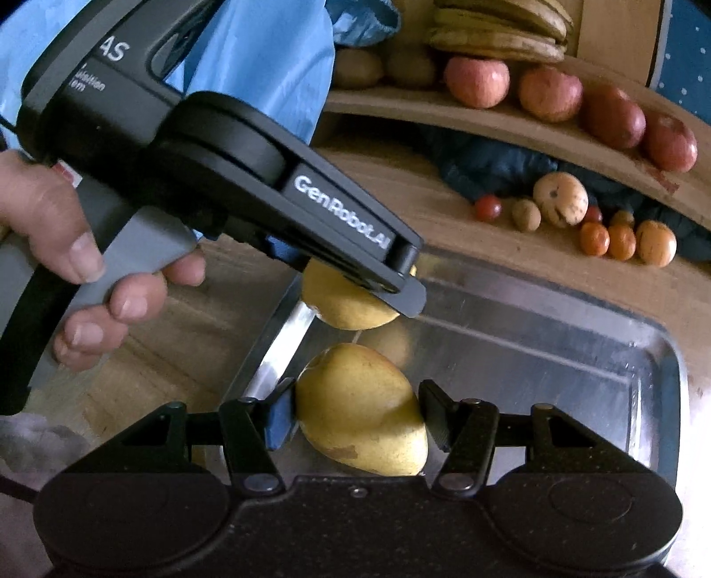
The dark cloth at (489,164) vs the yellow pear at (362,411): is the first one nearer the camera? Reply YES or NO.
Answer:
NO.
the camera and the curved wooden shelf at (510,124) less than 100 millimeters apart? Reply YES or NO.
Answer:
NO.
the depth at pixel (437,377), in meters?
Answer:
Depth: 0.191 meters.
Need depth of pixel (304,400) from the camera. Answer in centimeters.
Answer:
Approximately 12.0 centimeters.
